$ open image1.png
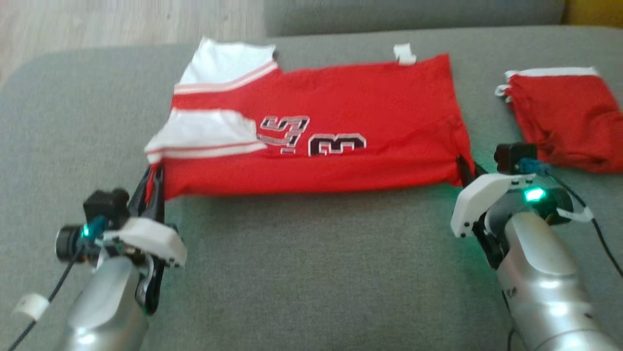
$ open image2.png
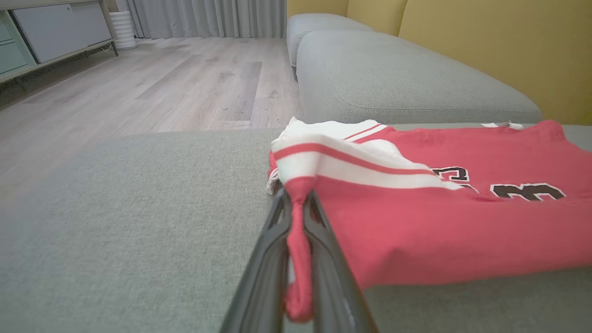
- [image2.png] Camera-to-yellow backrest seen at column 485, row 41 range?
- Somewhere near 74.6cm.
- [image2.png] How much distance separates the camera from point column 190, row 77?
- Looks like 166.5cm.
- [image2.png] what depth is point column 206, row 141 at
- 30.3cm from the camera.
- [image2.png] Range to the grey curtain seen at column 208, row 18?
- About 292.1cm from the camera.
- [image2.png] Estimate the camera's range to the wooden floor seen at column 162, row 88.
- Maybe 147.9cm.
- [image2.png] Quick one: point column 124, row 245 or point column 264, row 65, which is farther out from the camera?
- Point column 264, row 65 lies farther out.
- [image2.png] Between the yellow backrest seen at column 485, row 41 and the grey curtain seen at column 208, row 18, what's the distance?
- About 325.1cm, straight-line.
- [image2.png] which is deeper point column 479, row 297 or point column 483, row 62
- That's point column 483, row 62.
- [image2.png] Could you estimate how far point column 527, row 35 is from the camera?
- It's roughly 60.7cm from the lens.
